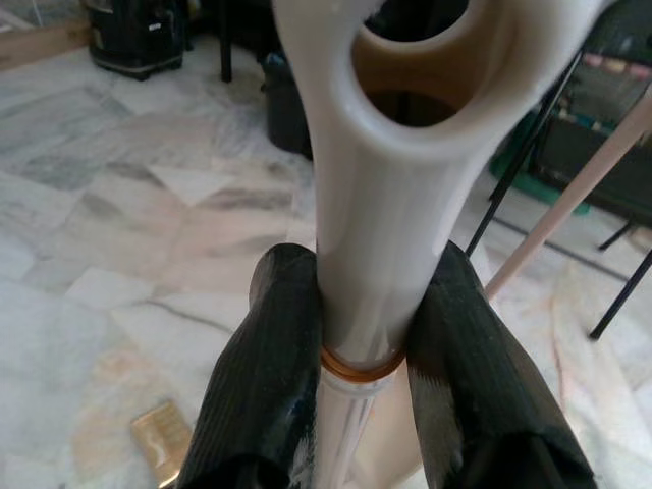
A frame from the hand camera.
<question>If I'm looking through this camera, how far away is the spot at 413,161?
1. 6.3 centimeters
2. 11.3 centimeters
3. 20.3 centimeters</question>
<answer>1</answer>
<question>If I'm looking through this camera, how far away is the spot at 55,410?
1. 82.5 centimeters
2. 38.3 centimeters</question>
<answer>1</answer>
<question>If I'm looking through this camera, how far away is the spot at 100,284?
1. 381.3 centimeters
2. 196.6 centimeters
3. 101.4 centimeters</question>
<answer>3</answer>
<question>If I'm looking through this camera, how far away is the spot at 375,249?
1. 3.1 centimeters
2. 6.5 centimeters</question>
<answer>2</answer>
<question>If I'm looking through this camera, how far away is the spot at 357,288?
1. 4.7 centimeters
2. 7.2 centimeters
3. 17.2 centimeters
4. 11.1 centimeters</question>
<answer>2</answer>
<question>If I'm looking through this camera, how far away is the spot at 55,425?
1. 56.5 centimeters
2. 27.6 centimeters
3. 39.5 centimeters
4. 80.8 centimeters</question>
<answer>4</answer>
